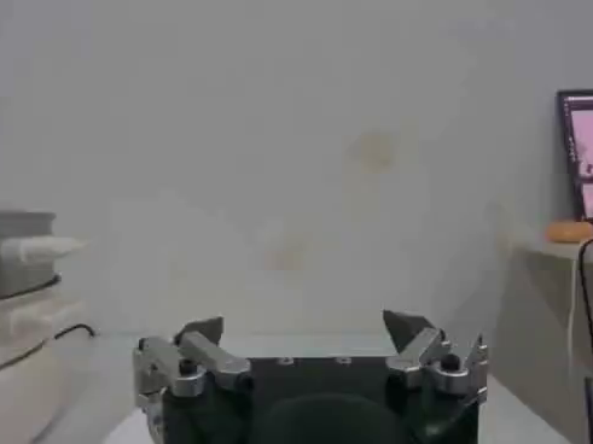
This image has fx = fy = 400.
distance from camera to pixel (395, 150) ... 69.6 cm
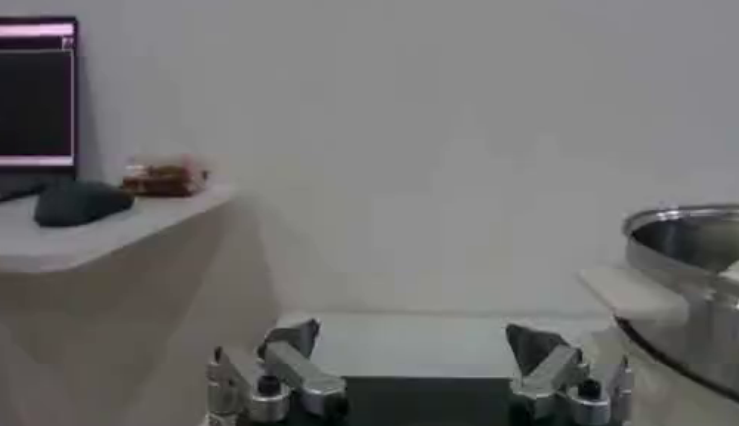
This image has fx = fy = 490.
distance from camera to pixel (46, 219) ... 51.6 cm
